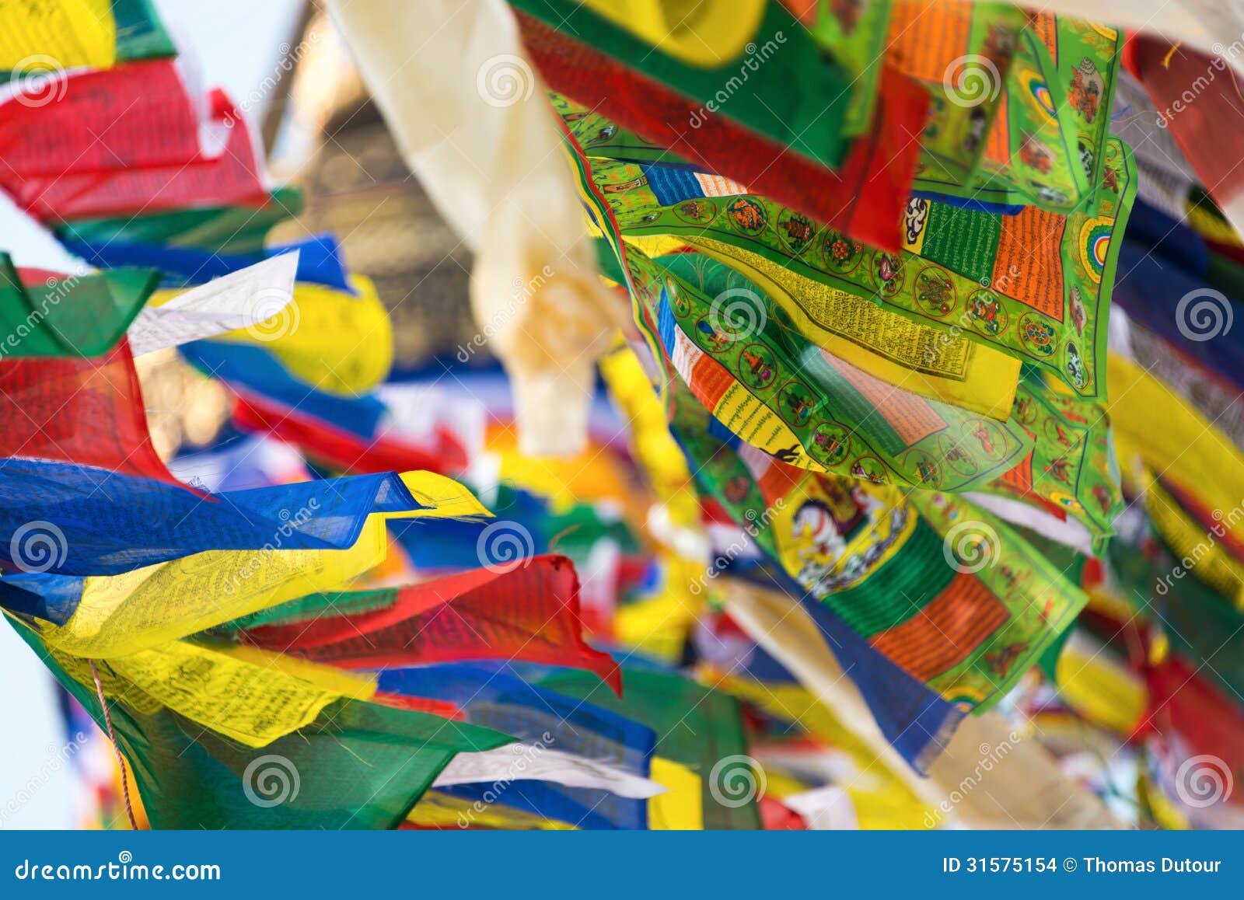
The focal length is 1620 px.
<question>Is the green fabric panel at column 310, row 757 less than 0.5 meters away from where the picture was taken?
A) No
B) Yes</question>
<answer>A</answer>
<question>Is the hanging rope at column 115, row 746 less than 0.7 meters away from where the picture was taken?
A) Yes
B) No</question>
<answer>B</answer>
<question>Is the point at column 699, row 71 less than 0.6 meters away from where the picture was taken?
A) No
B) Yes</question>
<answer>A</answer>
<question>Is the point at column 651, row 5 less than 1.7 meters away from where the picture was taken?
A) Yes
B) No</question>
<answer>A</answer>
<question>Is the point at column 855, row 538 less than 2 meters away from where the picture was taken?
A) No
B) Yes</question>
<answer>B</answer>
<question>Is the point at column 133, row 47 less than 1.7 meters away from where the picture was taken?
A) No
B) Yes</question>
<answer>B</answer>
